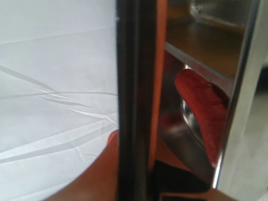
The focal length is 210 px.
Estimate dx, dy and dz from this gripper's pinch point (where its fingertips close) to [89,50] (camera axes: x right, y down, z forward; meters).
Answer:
(-0.113, -0.135, 0.400)

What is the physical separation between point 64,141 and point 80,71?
19.3 cm

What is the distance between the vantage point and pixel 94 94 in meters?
0.548

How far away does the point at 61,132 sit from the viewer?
54.7 cm

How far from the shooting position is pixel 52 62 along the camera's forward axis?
50.5 centimetres

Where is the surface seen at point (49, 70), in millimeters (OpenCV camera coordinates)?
(-206, -50, 507)

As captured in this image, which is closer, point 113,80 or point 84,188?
point 84,188

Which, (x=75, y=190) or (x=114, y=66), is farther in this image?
(x=114, y=66)

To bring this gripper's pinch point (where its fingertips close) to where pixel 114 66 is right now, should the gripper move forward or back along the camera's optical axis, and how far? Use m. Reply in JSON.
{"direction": "forward", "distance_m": 0.427}

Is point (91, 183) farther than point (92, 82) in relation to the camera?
No

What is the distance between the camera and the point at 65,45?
503 mm

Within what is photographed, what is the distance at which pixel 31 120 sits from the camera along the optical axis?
521 millimetres

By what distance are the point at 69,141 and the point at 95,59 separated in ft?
0.752

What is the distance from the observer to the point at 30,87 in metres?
0.505

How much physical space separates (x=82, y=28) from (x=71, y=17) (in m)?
0.033

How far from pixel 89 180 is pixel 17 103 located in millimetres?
509

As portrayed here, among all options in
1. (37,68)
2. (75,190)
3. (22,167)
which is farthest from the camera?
(22,167)

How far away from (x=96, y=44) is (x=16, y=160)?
0.359 meters

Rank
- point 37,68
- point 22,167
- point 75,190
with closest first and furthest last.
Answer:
point 75,190 < point 37,68 < point 22,167

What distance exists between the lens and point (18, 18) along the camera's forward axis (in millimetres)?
459

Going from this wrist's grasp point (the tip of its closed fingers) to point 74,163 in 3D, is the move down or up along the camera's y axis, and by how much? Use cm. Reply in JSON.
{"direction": "down", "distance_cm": 16.6}

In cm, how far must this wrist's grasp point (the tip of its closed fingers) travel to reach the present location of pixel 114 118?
46.2

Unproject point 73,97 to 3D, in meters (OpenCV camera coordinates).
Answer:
(-0.154, 0.016, 0.537)

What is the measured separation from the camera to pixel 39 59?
0.495m

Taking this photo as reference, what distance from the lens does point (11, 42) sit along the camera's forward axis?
1.535ft

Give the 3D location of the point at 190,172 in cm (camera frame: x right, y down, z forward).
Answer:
(2.0, 2.9, 7.4)

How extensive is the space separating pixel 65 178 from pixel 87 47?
0.362 meters
